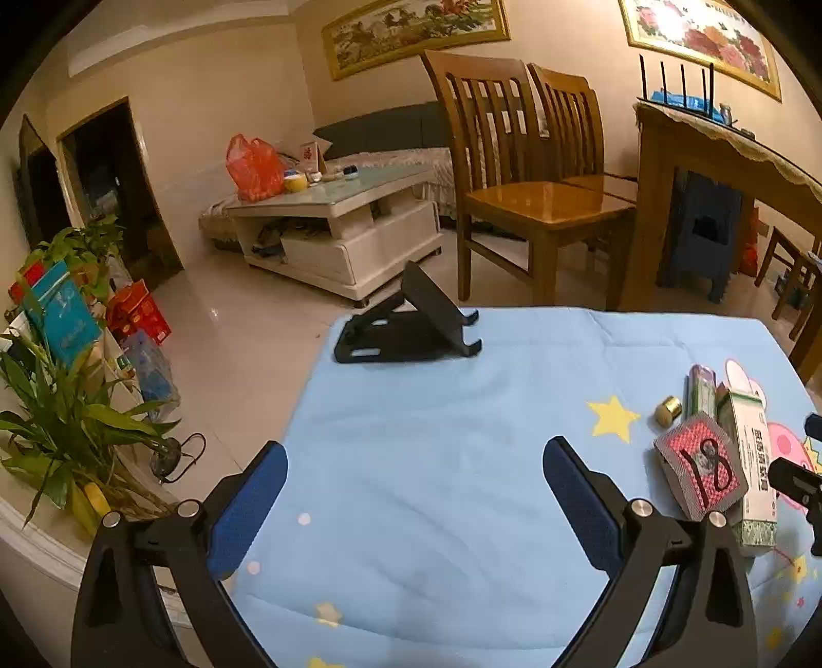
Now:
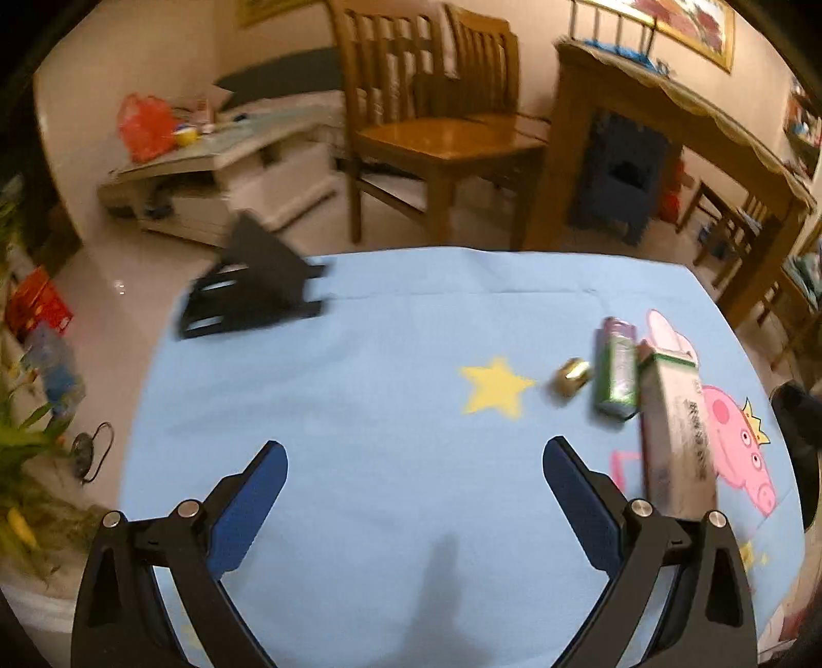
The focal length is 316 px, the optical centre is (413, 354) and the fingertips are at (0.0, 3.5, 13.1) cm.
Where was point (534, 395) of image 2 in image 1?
[641, 425]
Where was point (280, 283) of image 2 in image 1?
[443, 326]
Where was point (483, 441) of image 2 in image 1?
[603, 458]
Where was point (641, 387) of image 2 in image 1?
[719, 420]
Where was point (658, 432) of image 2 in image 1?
[731, 457]
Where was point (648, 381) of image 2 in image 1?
[724, 415]
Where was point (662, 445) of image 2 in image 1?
[733, 464]
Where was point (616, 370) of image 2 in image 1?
[700, 407]
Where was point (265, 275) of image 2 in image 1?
[431, 318]
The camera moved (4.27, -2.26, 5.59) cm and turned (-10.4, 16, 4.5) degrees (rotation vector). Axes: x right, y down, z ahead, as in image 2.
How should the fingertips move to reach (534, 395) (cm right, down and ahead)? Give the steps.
Match in image 1: (641, 425)
Lens distortion: too large to triangulate
Estimated depth ≈ 19.5 cm
Right of the camera ≈ 8.0 cm
Down from the camera ≈ 2.7 cm
Offset = (right, down, depth) - fingertips = (8.0, 2.7, 19.5) - (0.0, 3.5, 13.1) = (8.0, -0.8, 6.4) cm
Between the fingers? no
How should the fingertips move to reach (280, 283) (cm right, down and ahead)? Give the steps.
Match in image 1: (443, 326)
Lens distortion: too large to triangulate
Estimated depth ≈ 21.8 cm
Right of the camera ≈ -10.0 cm
Down from the camera ≈ -5.3 cm
Offset = (right, down, depth) - fingertips = (-10.0, -5.3, 21.8) - (0.0, 3.5, 13.1) = (-10.0, -8.8, 8.7) cm
Between the fingers? no
